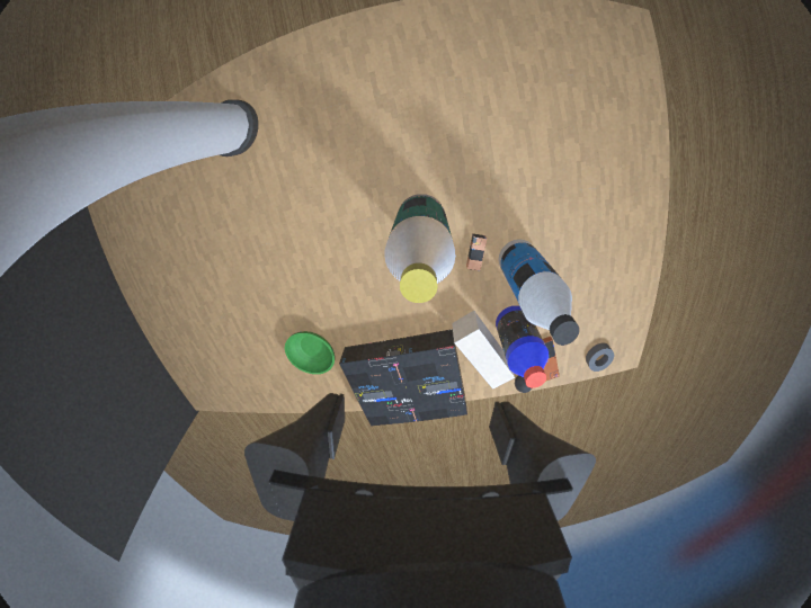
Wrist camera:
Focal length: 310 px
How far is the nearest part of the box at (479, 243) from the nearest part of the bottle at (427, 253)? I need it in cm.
4
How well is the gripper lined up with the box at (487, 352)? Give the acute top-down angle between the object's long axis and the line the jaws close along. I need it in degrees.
49
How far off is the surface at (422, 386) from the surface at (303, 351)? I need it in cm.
24
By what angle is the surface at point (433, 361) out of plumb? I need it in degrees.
90
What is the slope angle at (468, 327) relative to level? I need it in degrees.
89
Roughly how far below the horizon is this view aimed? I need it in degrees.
60
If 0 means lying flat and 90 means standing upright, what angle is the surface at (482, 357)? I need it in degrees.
0
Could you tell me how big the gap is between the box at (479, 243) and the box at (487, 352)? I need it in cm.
8
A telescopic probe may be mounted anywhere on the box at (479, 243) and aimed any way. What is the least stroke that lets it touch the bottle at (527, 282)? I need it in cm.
3
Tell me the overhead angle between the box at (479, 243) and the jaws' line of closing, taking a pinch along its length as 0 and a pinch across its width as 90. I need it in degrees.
88
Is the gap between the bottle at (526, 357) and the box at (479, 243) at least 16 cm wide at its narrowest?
no
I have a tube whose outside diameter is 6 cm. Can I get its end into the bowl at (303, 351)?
yes
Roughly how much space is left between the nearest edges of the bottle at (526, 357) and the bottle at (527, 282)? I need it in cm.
5
